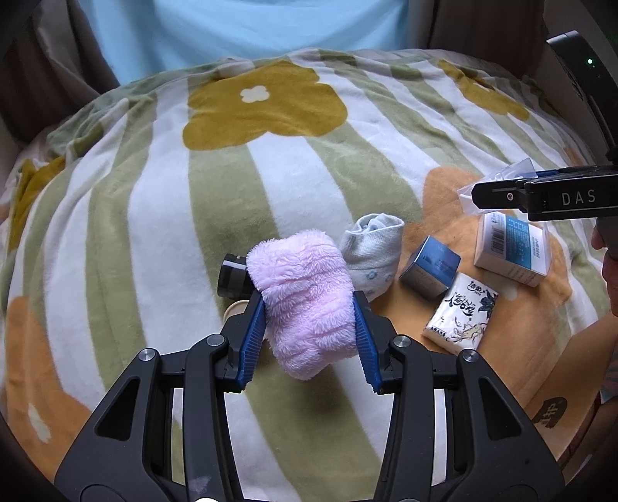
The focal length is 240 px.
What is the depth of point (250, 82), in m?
0.348
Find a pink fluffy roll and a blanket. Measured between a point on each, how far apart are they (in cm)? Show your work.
Pink fluffy roll: at (305, 297), depth ≈ 11.9 cm
Blanket: at (155, 201), depth ≈ 21.1 cm
Difference across the image ≈ 17.5 cm
Depth difference = 21.1 - 11.9 = 9.2 cm
Total distance = √(difference across the image² + depth difference²) = √(17.5² + 9.2²) = 19.8 cm
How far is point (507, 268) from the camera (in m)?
0.176
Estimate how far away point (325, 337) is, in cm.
10.9
